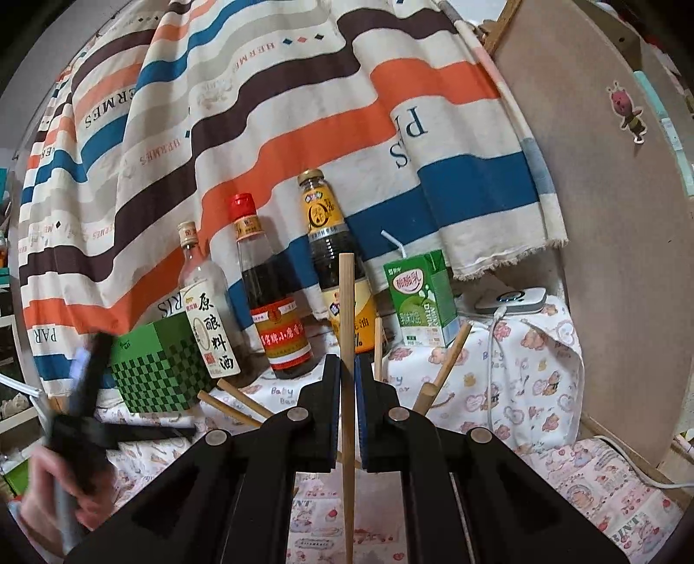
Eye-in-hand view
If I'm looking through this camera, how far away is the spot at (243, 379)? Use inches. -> Looks like 13.8 inches.
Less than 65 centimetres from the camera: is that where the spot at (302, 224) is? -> Yes.
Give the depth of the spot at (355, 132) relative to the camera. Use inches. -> Maybe 12.4 inches.
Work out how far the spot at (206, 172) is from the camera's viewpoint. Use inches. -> 13.2 inches, roughly.
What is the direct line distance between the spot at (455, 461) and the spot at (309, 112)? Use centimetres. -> About 39.0 centimetres.
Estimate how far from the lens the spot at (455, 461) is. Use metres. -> Depth: 0.060 metres.
